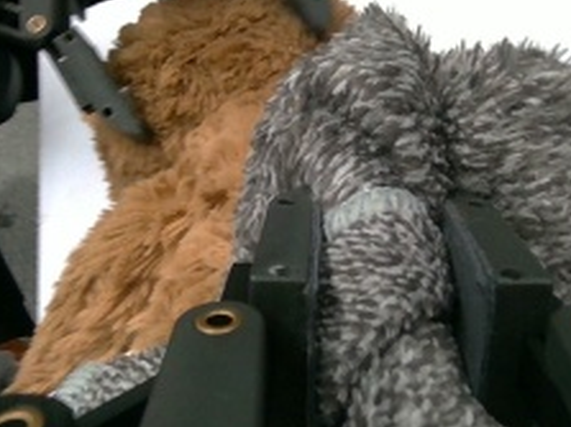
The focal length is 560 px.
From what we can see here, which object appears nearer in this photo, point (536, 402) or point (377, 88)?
point (536, 402)

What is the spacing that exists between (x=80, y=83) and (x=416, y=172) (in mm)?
127

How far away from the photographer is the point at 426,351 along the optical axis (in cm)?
7.9

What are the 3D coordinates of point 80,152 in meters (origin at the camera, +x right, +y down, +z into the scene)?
(-0.130, -0.040, 0.363)

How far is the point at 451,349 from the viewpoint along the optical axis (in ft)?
0.27

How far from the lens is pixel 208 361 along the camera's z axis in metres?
0.06

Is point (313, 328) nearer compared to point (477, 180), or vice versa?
point (313, 328)

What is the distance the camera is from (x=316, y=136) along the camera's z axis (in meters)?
0.11

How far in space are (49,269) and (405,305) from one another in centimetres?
26.5

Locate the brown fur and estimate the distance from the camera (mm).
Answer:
[188,90], 192 mm

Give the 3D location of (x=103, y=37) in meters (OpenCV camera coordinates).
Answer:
(-0.143, -0.140, 0.445)

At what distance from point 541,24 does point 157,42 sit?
270 millimetres

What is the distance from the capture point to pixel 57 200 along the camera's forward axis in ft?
1.11

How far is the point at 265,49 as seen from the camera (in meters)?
0.19

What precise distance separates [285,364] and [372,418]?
0.01m

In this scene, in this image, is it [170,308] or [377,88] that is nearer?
[377,88]

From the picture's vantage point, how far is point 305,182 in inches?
4.20

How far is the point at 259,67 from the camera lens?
0.626 feet
